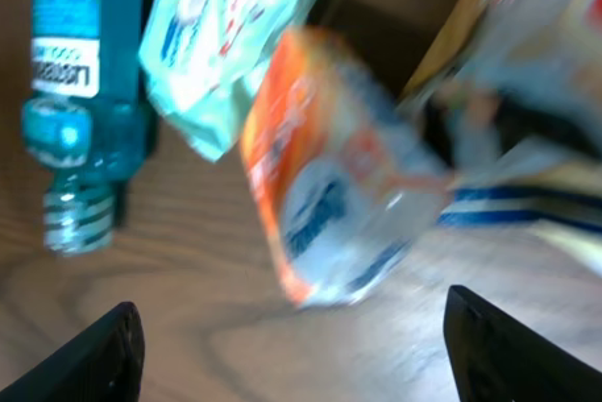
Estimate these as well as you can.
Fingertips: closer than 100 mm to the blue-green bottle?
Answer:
No
